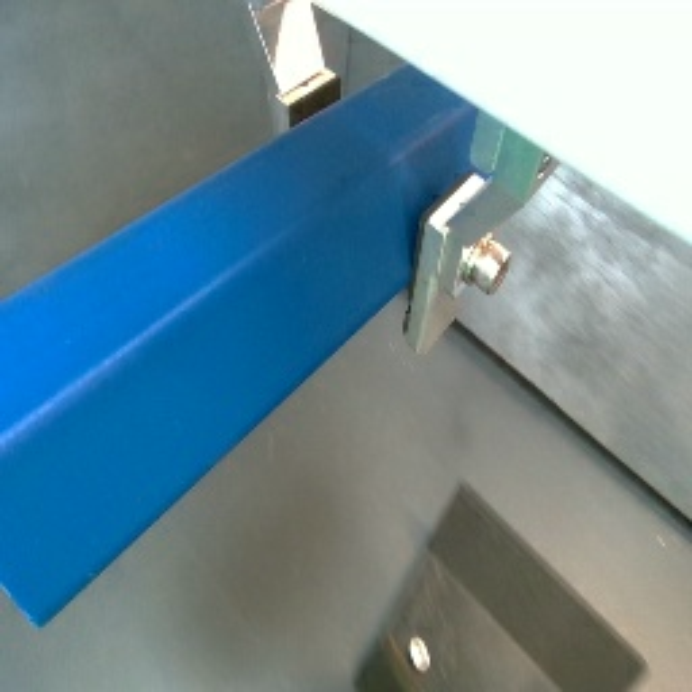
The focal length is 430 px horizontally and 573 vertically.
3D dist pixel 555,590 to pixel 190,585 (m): 0.214
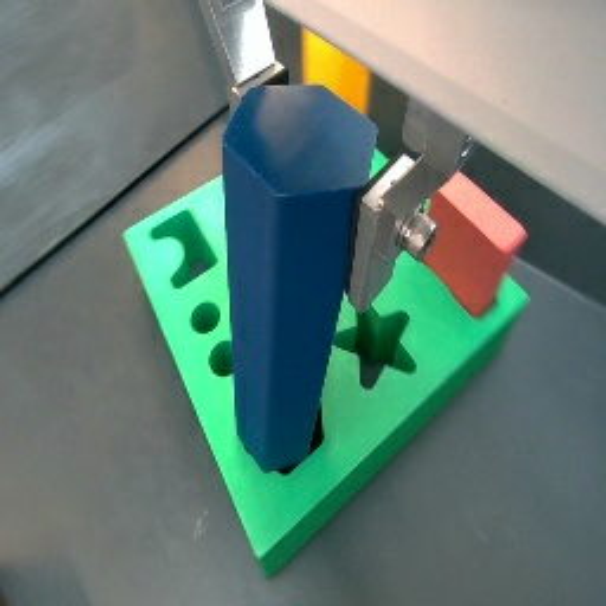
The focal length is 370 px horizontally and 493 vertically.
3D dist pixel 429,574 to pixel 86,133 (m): 0.440
